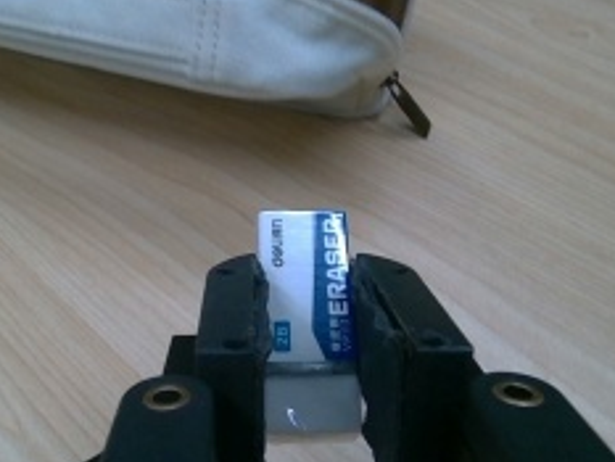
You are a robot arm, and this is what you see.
**Distance of the small white-and-blue eraser at (302, 281) from the lens?**
About 10.0 cm from the camera.

**If I'm looking through this camera, how far away is the spot at pixel (539, 99)?**
Depth: 26.8 cm.

**Who's closer to the camera, the spot at pixel (109, 365) or the spot at pixel (294, 434)?**
That's the spot at pixel (294, 434).

